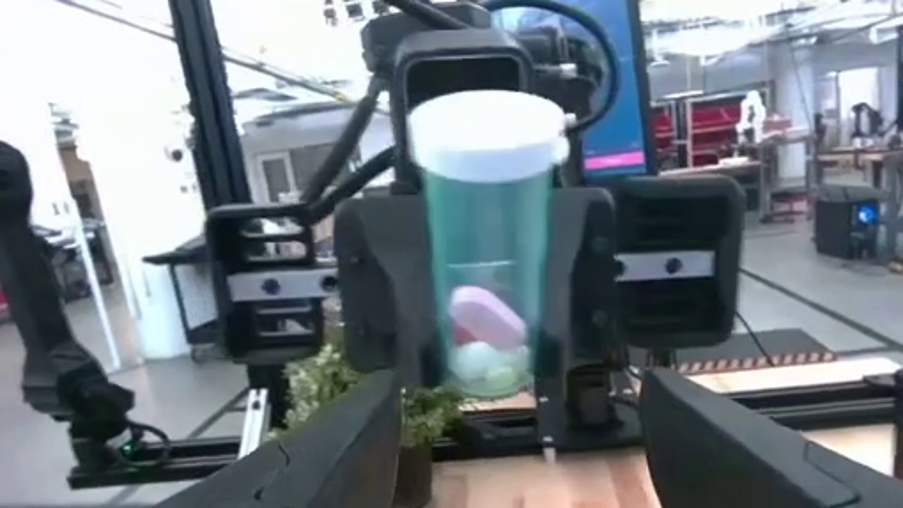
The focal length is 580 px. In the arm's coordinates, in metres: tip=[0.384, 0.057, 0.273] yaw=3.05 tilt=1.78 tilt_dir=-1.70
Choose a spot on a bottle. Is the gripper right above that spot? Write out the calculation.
Bottle: pixel (491, 277)
Going straight down, the gripper lands at: (524, 391)
Error right in the picture ≈ -0.003 m
Error up in the picture ≈ 0.014 m
Picture right, in the arm's axes = (cos(yaw), sin(yaw)) = (cos(3.05), sin(3.05)) = (-0.996, 0.091)
Picture up, in the arm's axes = (-sin(yaw), cos(yaw)) = (-0.091, -0.996)
Move = error right × picture right + error up × picture up = -0.003 × (-0.996, 0.091) + 0.014 × (-0.091, -0.996) = (0.002, -0.014) m
Goal = tip + move = (0.384, 0.057) + (0.002, -0.014) = (0.386, 0.043) m
Length of the move = √(0.002² + (-0.014)²) = 0.014 m
Lined up (within 0.02 m)? 0.014 < 0.02, so yes
